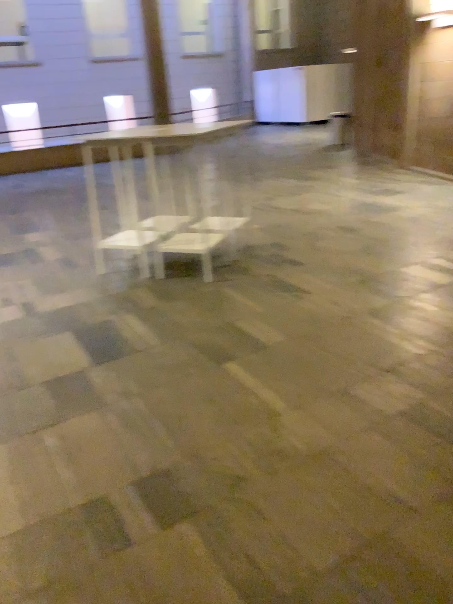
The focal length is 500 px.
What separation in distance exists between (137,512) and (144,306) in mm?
2030

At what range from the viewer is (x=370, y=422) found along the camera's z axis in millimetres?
2328

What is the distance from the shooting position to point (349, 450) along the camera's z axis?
216cm

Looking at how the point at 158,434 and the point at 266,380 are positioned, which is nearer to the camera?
the point at 158,434

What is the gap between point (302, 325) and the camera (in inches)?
130

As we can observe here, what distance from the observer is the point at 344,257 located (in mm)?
4461

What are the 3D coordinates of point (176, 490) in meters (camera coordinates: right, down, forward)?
(-0.19, 0.78, 2.01)

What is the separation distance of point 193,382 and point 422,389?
1.19 meters

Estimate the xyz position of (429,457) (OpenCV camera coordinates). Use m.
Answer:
(0.85, 0.68, 2.09)

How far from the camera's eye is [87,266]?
15.8 feet

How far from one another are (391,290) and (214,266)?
1.56 meters

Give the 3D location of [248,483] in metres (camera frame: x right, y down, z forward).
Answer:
(0.09, 0.76, 2.02)

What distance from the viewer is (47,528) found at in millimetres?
1880

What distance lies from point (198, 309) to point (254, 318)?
0.46m

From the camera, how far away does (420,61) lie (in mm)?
2391

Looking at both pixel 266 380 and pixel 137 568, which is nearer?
pixel 137 568

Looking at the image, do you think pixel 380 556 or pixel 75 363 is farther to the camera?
pixel 75 363

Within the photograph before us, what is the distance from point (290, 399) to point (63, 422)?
114 cm

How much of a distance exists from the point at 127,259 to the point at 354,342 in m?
2.60

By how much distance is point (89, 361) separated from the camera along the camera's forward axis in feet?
10.0

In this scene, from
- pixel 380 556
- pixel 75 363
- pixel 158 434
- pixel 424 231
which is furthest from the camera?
pixel 424 231

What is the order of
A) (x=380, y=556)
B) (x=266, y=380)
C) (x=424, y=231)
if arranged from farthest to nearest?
1. (x=424, y=231)
2. (x=266, y=380)
3. (x=380, y=556)

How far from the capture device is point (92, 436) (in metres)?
2.37
